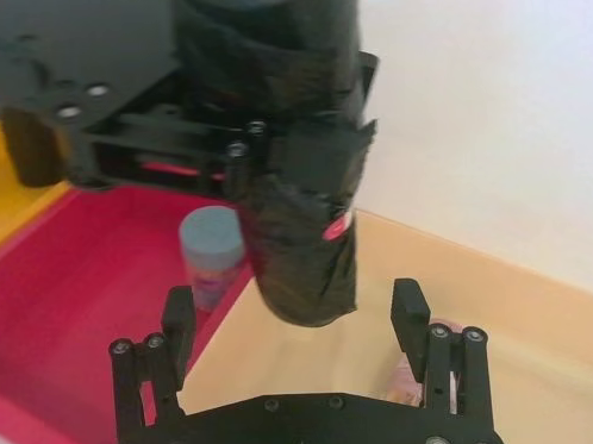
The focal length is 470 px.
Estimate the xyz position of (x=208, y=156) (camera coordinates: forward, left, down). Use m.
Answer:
(0.133, 0.025, -0.019)

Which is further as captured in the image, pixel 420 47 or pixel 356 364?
pixel 356 364

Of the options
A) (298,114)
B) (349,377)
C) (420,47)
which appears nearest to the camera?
(298,114)

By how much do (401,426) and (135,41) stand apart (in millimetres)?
132

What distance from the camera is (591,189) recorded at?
29.1cm

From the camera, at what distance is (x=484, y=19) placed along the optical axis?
0.260 metres

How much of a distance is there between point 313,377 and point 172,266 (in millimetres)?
158

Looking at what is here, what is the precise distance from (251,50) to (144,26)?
5.1 centimetres

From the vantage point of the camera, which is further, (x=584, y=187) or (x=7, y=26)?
(x=584, y=187)

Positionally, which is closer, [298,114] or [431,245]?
[298,114]

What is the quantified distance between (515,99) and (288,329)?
23.7 cm

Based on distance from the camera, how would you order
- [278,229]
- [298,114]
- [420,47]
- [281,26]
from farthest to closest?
1. [420,47]
2. [278,229]
3. [298,114]
4. [281,26]

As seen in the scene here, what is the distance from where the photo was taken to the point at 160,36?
0.481 feet

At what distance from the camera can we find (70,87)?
0.136m

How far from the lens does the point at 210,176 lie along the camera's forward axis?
0.452 feet

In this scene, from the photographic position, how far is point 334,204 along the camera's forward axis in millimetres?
153

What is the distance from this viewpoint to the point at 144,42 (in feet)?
0.476

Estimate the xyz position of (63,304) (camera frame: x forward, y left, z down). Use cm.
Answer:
(38.0, 19.3, 6.8)

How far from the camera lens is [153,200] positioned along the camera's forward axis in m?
0.445

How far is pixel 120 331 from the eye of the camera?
37.1cm

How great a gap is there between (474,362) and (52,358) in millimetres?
330

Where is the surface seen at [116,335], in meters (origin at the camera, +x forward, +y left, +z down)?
(0.368, 0.144, 0.090)

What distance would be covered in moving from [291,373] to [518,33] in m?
0.276
